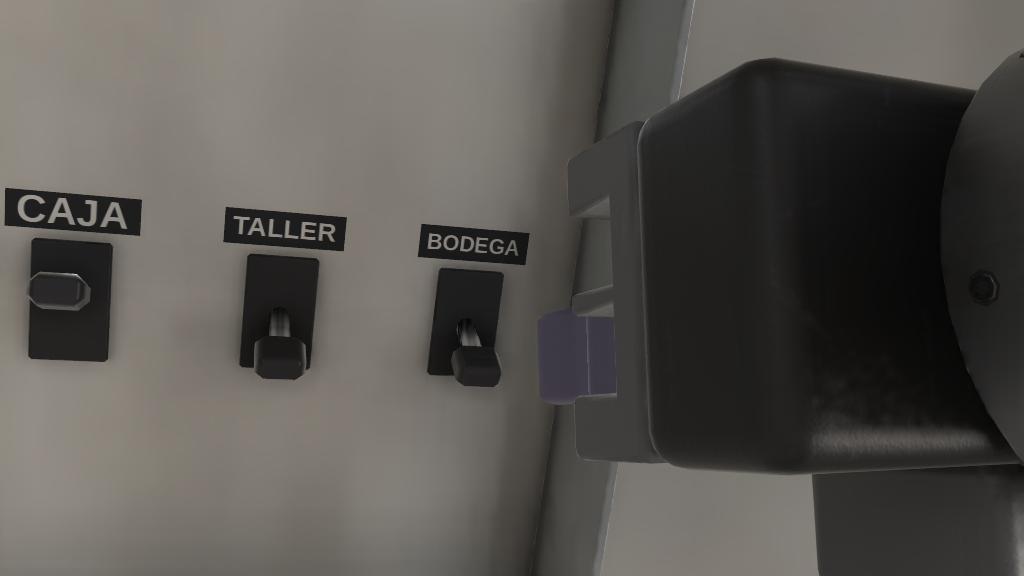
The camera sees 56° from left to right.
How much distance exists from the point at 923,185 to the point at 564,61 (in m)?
0.237

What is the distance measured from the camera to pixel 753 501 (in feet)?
1.558

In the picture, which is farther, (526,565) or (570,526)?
(526,565)

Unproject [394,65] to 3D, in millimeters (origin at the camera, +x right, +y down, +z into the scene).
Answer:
(-39, -75, 324)

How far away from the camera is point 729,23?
1.353ft

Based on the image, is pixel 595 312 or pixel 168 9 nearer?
pixel 595 312

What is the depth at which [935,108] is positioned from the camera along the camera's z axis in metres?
0.117

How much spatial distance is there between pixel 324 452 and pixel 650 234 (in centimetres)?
25.0

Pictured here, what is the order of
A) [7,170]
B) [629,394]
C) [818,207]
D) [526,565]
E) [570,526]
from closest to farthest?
[818,207]
[629,394]
[7,170]
[570,526]
[526,565]

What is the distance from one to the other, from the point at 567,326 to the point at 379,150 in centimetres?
11.8

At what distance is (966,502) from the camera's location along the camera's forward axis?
0.416ft

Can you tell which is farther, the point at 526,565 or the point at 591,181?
the point at 526,565

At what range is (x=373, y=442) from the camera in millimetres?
354

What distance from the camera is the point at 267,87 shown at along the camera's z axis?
0.315m

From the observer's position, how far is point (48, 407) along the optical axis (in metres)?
0.321

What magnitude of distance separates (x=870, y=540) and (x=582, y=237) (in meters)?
0.225

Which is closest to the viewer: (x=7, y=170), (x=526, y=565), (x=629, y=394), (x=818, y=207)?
(x=818, y=207)

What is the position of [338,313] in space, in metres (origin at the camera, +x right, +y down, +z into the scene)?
(-0.061, 0.009, 0.340)

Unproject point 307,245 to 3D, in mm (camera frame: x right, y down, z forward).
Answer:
(-70, -15, 331)

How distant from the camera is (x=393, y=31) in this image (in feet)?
1.056

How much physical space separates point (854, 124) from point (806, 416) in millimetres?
34

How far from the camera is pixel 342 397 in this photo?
0.347 metres

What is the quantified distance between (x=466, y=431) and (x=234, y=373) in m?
0.087
